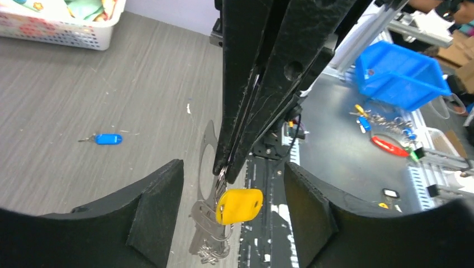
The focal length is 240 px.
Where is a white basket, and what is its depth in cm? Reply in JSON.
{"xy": [71, 32], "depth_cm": 50.9}
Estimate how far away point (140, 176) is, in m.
0.460
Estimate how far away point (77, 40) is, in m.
0.537
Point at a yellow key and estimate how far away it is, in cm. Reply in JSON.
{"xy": [241, 201], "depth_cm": 14.6}
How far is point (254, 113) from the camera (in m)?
0.123
